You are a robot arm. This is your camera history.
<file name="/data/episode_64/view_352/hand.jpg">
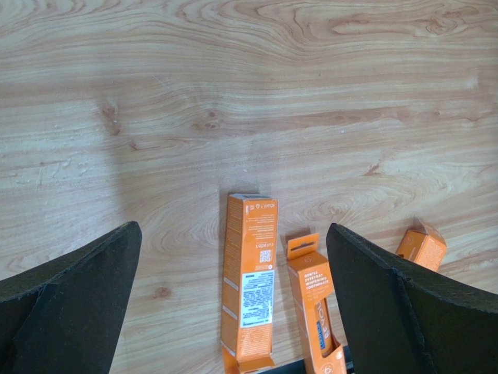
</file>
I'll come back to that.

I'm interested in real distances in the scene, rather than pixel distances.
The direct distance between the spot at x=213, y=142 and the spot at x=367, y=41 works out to 203 mm.
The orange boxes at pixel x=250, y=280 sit 313 mm from the camera.
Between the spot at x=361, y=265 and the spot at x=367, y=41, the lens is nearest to the spot at x=361, y=265.
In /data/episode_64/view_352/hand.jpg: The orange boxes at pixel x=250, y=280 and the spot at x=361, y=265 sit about 214 mm from each other.
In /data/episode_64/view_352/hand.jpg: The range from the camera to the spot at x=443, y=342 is 69 mm.
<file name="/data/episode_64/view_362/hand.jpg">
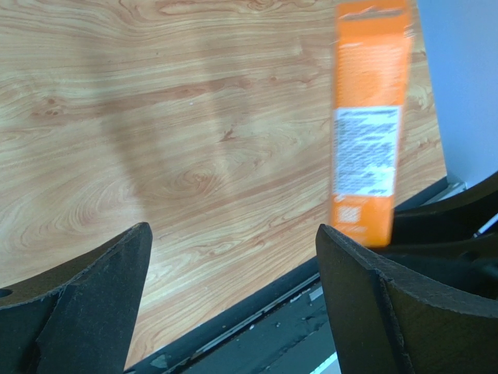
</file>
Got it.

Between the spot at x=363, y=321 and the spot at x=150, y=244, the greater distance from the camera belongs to the spot at x=150, y=244.
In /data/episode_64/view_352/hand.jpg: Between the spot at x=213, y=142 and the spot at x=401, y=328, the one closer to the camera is the spot at x=401, y=328.
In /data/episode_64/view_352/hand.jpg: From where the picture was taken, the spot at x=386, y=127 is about 388 mm away.
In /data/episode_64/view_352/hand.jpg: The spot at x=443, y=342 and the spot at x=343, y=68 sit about 337 mm from each other.
